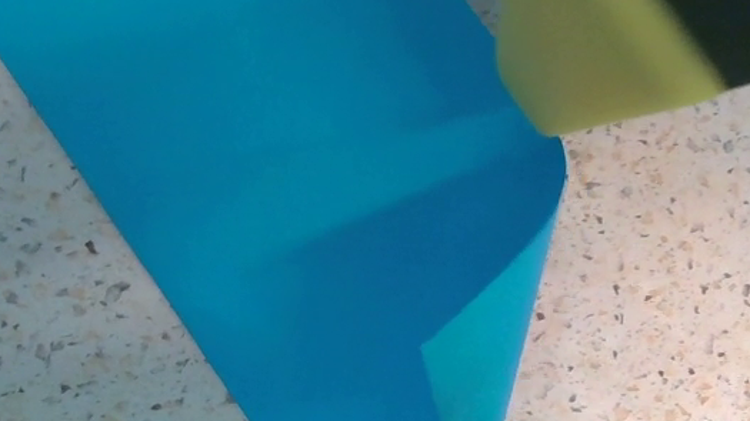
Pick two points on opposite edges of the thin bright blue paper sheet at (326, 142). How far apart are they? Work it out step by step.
Actual size ≈ 10.4 cm
Opposite edges: (146, 267), (486, 33)
Size in the image = sqrt((486 - 146)^2 + (267 - 33)^2) = 413 px
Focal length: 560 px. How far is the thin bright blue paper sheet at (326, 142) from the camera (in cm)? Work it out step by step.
Depth = focal length * actual size / size in the image = 560 * 10.4 / 413 = 14.1 cm
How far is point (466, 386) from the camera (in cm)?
13.5
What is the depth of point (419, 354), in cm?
13.5
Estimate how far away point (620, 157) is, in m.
0.15
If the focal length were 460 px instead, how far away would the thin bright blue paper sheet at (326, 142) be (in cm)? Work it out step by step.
Depth = focal length * actual size / size in the image = 460 * 10.4 / 413 = 11.6 cm
